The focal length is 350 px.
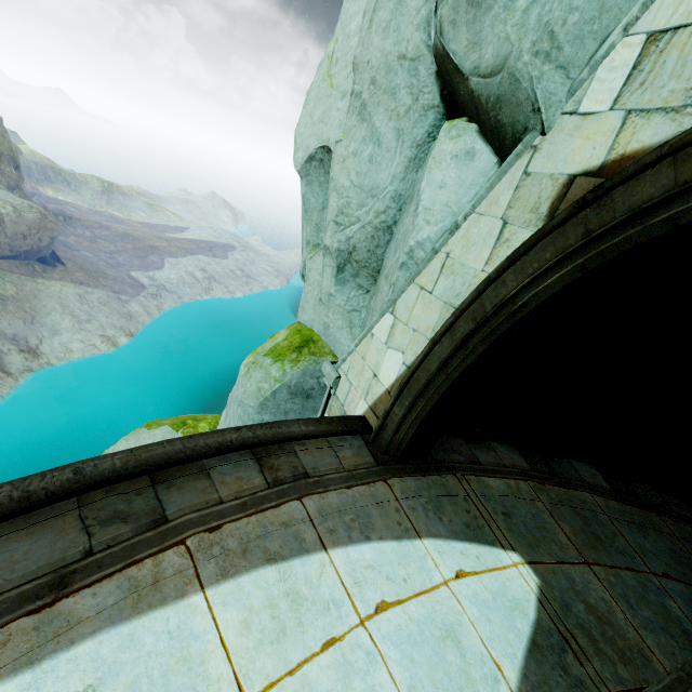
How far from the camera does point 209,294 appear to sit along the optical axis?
44719mm

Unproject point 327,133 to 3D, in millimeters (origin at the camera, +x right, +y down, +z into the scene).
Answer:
(-313, -3516, 5727)

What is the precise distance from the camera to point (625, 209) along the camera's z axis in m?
2.09

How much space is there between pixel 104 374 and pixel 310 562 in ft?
99.6

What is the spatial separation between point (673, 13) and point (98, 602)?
4805 mm

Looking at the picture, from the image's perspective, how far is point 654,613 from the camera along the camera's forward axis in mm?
3209

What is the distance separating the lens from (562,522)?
394 centimetres

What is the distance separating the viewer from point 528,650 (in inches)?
101

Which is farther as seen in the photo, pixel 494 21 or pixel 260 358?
pixel 260 358

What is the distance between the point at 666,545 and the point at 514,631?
295cm

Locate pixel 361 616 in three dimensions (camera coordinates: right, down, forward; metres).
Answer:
(0.11, 1.90, 2.43)

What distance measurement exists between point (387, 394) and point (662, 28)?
347 centimetres

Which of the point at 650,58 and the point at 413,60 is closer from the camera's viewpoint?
the point at 650,58

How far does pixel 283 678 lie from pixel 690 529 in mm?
5587

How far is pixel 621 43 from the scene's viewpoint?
221 cm

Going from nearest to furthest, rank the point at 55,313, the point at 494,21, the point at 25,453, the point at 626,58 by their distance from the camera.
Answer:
the point at 626,58, the point at 494,21, the point at 25,453, the point at 55,313

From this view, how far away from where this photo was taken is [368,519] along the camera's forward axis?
3.17 meters

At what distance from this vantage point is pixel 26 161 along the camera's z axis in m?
49.8

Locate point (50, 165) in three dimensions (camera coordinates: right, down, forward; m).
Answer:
(-45.00, -27.40, 52.66)

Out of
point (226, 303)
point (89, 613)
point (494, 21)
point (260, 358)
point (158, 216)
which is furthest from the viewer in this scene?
point (158, 216)

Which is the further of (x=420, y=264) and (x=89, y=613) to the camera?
(x=420, y=264)

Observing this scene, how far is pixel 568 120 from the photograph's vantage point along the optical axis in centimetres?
247

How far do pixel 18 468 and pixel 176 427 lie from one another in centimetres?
1707
